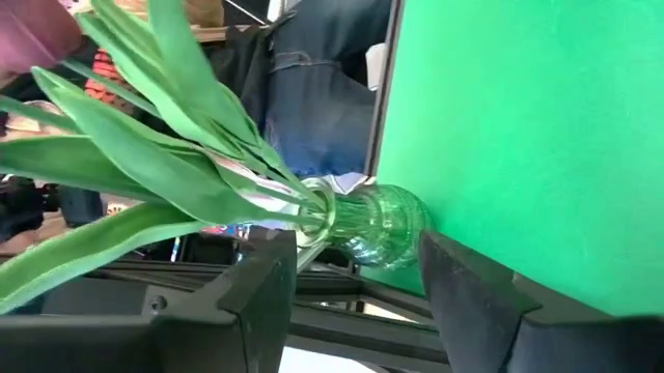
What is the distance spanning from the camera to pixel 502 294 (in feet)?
0.220

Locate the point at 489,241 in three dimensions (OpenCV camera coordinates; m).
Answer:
(0.132, 0.048, 0.278)

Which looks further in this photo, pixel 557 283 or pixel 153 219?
pixel 557 283

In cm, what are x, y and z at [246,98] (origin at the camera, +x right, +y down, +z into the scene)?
(-17.6, -18.0, 70.0)

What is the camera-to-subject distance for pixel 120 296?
0.561ft

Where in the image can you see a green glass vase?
(376, 224)

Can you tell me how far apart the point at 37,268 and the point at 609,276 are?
305 millimetres

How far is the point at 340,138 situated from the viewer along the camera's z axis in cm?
66.0

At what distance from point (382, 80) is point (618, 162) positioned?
0.239 metres

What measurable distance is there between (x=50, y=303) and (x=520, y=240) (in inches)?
11.91

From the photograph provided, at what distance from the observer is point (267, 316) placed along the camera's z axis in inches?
2.72

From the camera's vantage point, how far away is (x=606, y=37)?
248mm

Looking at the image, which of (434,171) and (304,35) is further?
(304,35)

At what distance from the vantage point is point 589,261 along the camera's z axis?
0.229m

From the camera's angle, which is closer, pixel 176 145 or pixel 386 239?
pixel 176 145

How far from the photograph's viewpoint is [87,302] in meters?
0.166

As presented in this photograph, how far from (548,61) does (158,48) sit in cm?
28.9

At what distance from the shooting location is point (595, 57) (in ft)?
0.822
